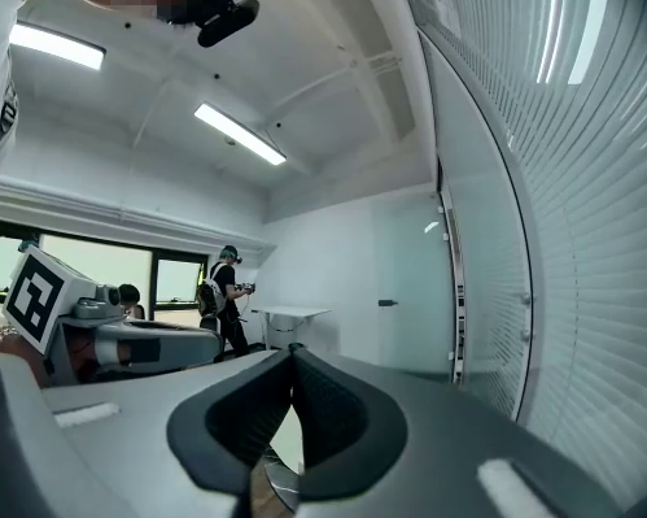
Prompt: Estimate how far pixel <368, 191> lies from pixel <450, 246> in the physical scene. Measure in feet.
Response: ~4.3 ft

Prompt: What's the camera depth reading for pixel <178, 278>? Measure in feet.
Response: ~8.2 ft

Prompt: Estimate the camera's range to pixel <368, 191>. Measure in feet.
Response: ~8.9 ft

Prompt: Pixel <204, 204> or pixel <450, 246>: which one is farther away from the camera?
Response: Pixel <204, 204>

Prompt: the depth at pixel <392, 235>? Measure in feet.
Response: ~7.8 ft

Prompt: distance from camera to pixel <236, 275>? Measure in feet.
Response: ~10.4 ft

Prompt: Tell me the distance between the camera and pixel <409, 91>. Measure in feet.
Response: ~5.8 ft

